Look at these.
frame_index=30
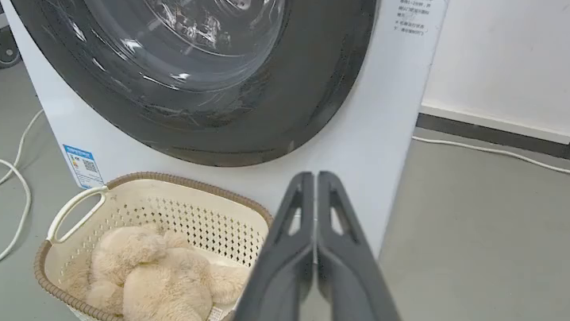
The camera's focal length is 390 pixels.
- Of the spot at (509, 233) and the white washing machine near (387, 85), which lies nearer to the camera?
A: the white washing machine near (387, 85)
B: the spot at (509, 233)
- A: the white washing machine near (387, 85)
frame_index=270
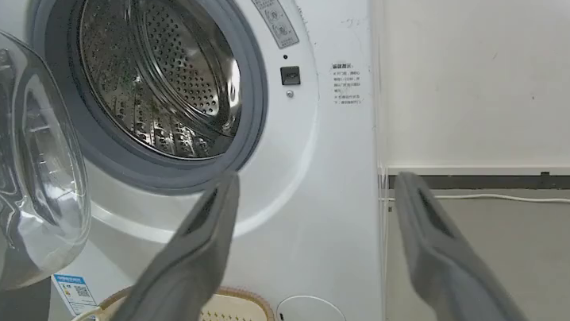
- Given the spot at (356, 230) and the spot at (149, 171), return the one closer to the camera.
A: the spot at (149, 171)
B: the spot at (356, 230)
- B: the spot at (356, 230)
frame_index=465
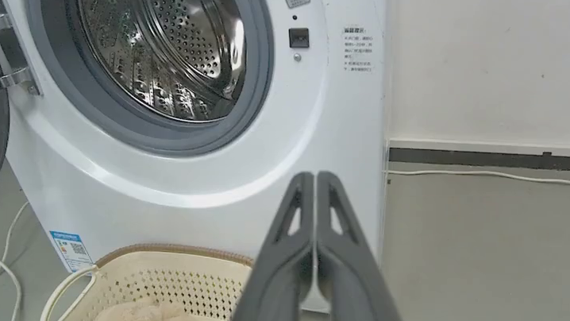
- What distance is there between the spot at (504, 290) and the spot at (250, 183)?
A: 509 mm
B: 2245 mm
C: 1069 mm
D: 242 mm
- A: 509 mm
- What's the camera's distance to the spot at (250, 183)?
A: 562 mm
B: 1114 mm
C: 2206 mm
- A: 562 mm
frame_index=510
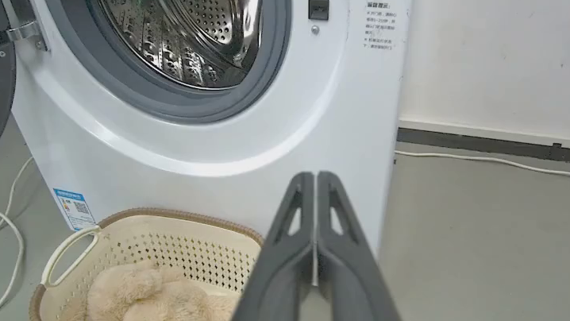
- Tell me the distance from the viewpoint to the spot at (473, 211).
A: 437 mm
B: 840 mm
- B: 840 mm
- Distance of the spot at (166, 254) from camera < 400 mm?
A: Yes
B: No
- B: No
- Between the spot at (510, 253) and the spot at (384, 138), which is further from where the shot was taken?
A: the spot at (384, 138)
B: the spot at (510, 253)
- B: the spot at (510, 253)
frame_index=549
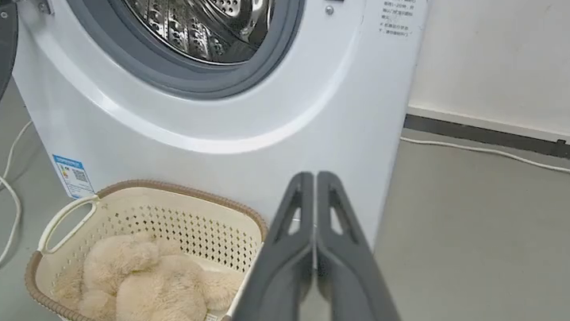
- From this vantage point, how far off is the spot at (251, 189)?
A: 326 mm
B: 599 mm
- B: 599 mm
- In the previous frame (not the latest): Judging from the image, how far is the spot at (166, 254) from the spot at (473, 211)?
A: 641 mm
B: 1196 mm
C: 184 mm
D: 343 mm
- A: 641 mm
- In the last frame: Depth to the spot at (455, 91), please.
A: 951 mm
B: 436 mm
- A: 951 mm
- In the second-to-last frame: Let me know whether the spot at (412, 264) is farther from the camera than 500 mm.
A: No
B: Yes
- B: Yes
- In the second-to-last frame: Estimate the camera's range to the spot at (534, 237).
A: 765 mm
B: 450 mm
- A: 765 mm
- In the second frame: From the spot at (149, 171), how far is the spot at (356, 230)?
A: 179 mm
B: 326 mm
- B: 326 mm
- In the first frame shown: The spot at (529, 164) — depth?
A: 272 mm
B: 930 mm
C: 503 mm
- B: 930 mm
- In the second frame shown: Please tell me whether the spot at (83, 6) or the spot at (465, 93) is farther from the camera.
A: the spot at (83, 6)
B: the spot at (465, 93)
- B: the spot at (465, 93)
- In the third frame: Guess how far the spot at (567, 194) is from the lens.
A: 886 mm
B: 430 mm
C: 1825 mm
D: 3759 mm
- A: 886 mm
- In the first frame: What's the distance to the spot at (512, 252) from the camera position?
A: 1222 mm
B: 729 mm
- B: 729 mm
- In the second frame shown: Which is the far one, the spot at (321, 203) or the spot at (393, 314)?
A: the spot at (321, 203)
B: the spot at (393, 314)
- B: the spot at (393, 314)
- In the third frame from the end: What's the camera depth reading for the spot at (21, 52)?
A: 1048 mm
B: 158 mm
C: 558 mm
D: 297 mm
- C: 558 mm
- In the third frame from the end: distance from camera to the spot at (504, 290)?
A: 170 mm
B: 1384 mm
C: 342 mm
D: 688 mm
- D: 688 mm
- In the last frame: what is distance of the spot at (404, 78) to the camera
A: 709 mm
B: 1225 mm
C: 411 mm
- C: 411 mm
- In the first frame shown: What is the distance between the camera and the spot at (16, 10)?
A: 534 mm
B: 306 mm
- A: 534 mm
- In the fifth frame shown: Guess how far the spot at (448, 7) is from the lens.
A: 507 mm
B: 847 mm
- B: 847 mm
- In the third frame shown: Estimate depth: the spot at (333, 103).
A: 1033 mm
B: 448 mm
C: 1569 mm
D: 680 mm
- B: 448 mm
